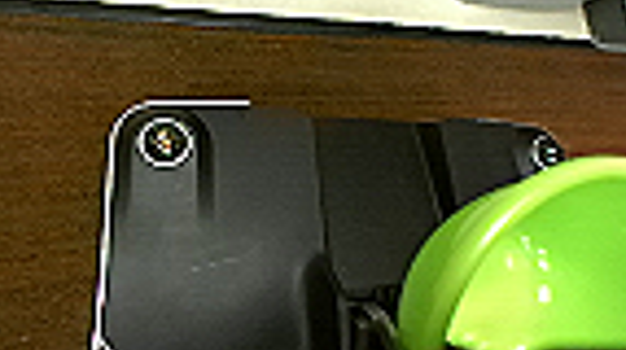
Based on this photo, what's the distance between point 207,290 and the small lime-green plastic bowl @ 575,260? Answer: Around 35.0 cm.
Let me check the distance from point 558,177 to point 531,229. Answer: Around 3.5 cm.
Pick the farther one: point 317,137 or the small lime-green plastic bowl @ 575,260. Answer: Point 317,137.
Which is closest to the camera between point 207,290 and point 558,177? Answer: Point 558,177.
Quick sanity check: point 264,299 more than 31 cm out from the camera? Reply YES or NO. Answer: YES.
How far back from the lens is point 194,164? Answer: Around 44.4 cm.
